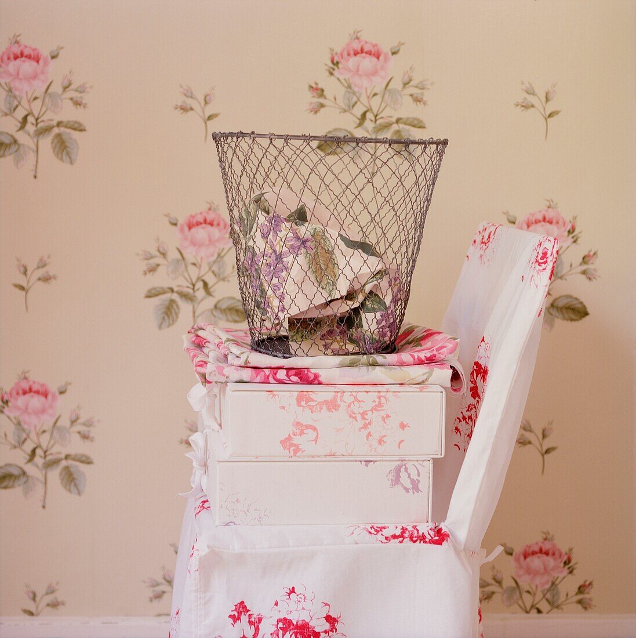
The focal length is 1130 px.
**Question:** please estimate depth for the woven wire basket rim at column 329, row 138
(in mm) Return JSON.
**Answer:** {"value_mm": 1485}

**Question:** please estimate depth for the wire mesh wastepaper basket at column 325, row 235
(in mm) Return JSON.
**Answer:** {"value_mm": 1557}

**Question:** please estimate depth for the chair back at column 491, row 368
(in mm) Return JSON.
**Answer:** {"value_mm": 1525}

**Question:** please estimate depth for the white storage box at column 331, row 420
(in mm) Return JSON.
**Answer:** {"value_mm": 1520}

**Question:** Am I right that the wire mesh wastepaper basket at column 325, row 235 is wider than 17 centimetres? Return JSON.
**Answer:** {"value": true}

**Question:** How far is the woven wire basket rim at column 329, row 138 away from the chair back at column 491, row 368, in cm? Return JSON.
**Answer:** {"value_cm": 37.9}

